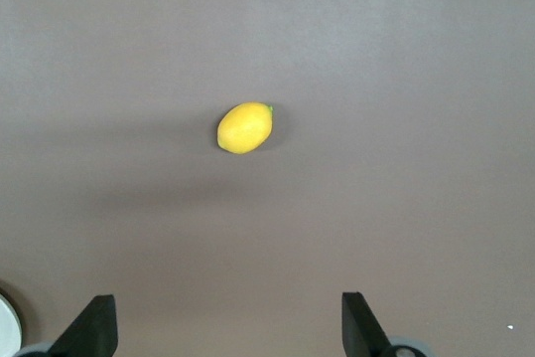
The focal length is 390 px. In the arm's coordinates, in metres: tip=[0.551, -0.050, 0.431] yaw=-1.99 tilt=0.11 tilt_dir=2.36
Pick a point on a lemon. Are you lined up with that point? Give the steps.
Lemon: pixel (245, 127)
Spot straight below the gripper: (255, 142)
Error right in the picture ≈ -0.013 m
Error up in the picture ≈ 0.022 m
Picture right, in the arm's axes = (cos(yaw), sin(yaw)) = (cos(-1.99), sin(-1.99)) = (-0.407, -0.913)
Picture up, in the arm's axes = (-sin(yaw), cos(yaw)) = (0.913, -0.407)
Move = error right × picture right + error up × picture up = -0.013 × (-0.407, -0.913) + 0.022 × (0.913, -0.407) = (0.025, 0.003) m
Target = tip + move = (0.551, -0.050) + (0.025, 0.003) = (0.576, -0.047) m
Distance to move = √(0.025² + 0.003²) = 0.025 m
Lined up (within 0.02 m)? 0.025 ≥ 0.02, so no
